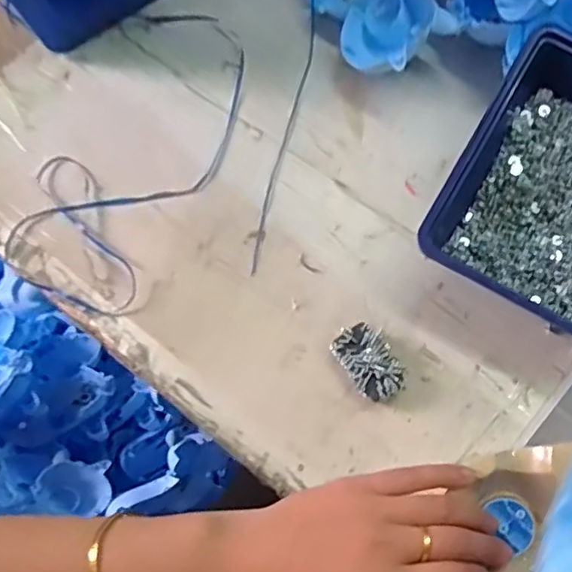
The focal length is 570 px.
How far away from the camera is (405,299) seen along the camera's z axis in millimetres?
401

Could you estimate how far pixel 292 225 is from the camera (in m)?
0.44

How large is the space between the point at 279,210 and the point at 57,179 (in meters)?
0.16

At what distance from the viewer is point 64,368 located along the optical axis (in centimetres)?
79.7

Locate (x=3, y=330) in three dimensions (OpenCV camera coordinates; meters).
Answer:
(-0.319, 0.068, 0.790)

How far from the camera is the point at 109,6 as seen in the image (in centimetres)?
54.3

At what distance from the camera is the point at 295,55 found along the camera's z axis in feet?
1.64

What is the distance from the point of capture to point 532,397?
351 mm

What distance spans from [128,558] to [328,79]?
14.53 inches

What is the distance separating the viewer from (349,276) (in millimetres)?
417

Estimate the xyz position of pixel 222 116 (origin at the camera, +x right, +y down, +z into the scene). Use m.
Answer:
(-0.037, -0.117, 0.491)

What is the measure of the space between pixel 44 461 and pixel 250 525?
19.78 inches

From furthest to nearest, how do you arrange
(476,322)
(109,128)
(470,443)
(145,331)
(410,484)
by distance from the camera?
(109,128), (145,331), (476,322), (470,443), (410,484)

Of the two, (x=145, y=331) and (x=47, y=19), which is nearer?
(x=145, y=331)

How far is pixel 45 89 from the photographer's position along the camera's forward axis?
1.753 feet

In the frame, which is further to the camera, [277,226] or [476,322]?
[277,226]

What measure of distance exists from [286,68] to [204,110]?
0.230 feet

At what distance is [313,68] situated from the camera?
0.49 m

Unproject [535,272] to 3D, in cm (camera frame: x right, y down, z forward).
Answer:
(16.6, -1.0, 36.1)

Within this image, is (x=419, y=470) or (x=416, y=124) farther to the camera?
(x=416, y=124)

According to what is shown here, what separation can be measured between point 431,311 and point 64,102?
0.32 m

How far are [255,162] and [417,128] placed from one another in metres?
0.12

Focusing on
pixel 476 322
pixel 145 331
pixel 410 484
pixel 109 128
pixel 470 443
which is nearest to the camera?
pixel 410 484
